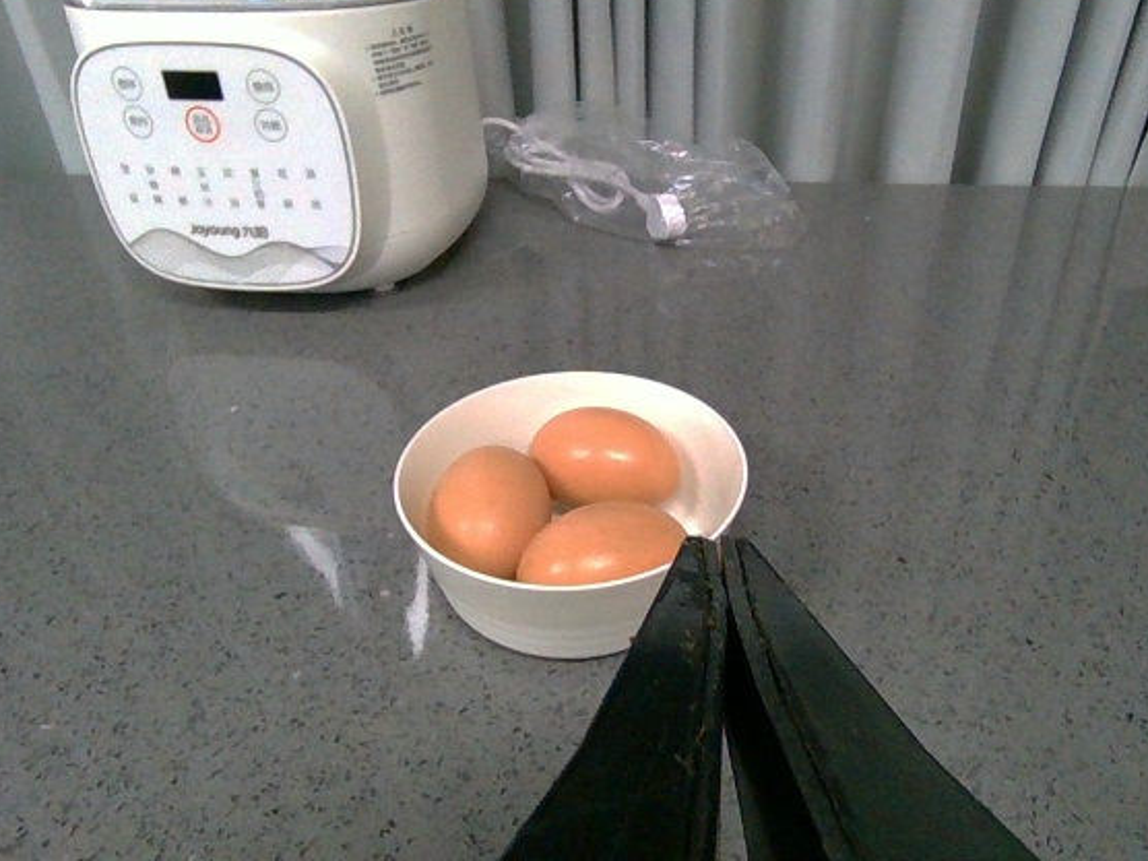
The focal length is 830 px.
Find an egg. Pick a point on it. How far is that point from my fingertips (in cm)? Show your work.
Where the fingertips would meet: pixel (694, 560), depth ≈ 10.0 cm
Egg: pixel (601, 541), depth ≈ 25.5 cm
Forward = object depth − fingertip depth = 25.5 − 10.0 = 15.5 cm
Right of the fingertips ≈ -1.6 cm
Down from the fingertips ≈ 2.9 cm
Straight-line distance = √(forward² + right² + down²) = √(15.5² + (-1.6)² + 2.9²) = 15.8 cm
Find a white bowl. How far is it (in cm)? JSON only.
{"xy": [552, 622], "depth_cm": 24.5}
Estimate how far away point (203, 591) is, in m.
0.296
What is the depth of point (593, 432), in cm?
30.8
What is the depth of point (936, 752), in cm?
23.8
